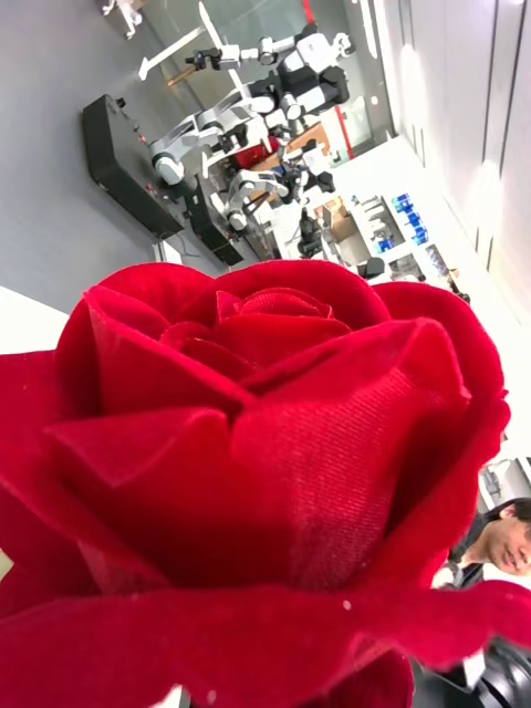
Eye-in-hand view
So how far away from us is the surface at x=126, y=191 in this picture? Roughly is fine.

approx. 2.5m

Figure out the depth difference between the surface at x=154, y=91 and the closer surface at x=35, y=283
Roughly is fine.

approx. 2.4m

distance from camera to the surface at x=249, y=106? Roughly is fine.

approx. 2.4m

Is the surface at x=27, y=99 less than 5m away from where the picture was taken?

yes

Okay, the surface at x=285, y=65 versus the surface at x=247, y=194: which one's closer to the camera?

the surface at x=285, y=65

